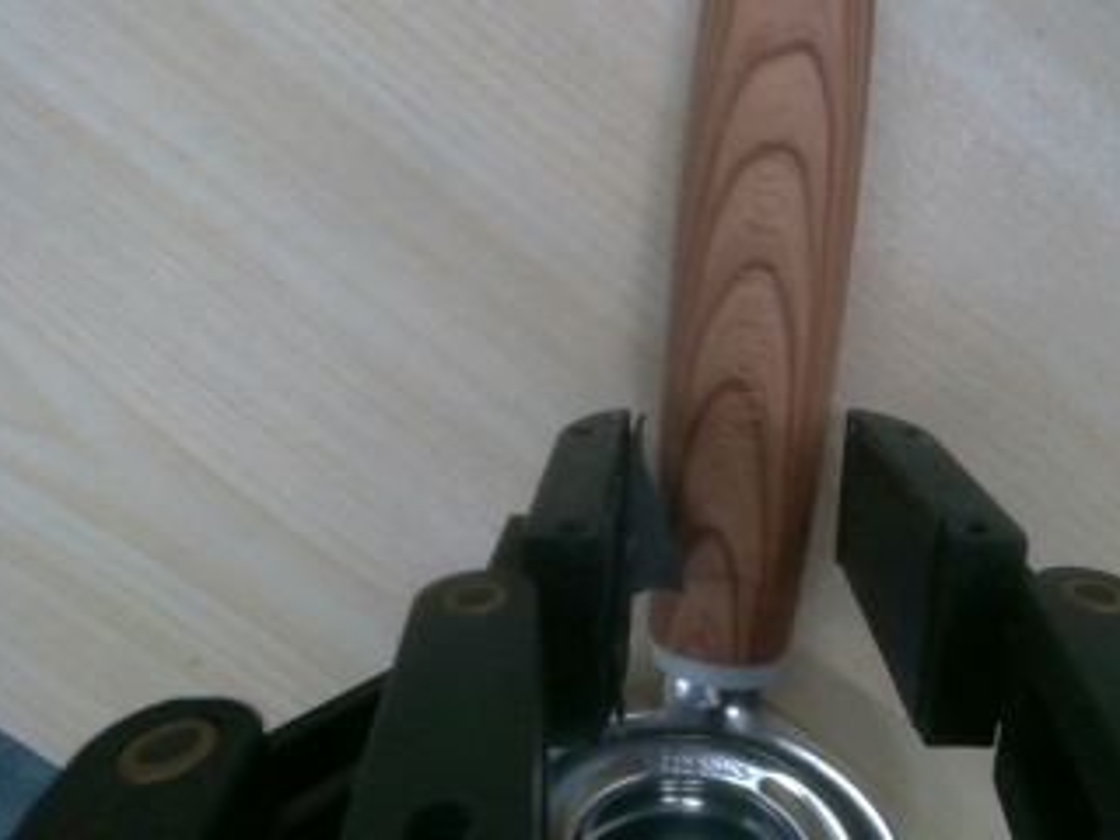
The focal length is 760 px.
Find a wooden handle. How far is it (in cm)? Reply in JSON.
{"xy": [764, 299], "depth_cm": 8.4}
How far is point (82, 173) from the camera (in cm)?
11.9
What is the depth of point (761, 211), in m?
0.081
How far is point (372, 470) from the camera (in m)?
0.129
